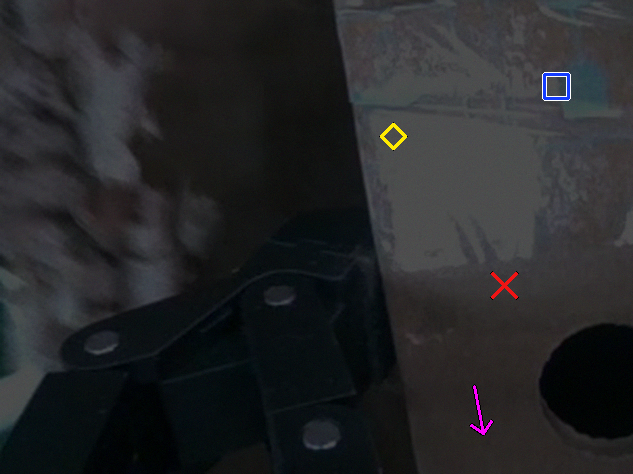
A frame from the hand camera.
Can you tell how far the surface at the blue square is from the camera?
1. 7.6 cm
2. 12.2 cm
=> 2.
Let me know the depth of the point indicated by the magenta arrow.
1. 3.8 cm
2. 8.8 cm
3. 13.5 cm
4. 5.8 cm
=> 3.
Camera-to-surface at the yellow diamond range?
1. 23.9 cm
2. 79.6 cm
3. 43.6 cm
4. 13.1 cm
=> 4.
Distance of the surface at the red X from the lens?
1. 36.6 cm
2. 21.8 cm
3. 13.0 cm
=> 3.
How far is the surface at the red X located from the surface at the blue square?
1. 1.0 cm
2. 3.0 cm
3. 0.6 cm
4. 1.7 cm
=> 2.
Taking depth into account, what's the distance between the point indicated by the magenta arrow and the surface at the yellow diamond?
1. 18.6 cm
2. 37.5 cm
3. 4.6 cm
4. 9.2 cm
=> 3.
